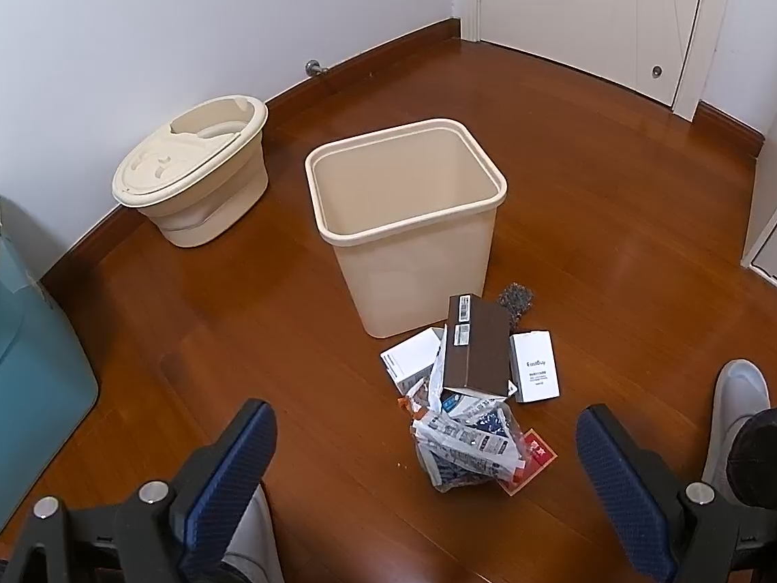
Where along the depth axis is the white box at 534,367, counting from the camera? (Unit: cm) The white box at 534,367 sits about 56.0 centimetres away.
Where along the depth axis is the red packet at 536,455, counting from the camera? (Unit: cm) The red packet at 536,455 sits about 53.0 centimetres away.
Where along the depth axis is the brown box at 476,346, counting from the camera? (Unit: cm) The brown box at 476,346 sits about 55.2 centimetres away.
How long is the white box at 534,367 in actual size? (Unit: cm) About 9.8 centimetres, I think.
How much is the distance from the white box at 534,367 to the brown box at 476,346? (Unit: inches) ~3.5 inches
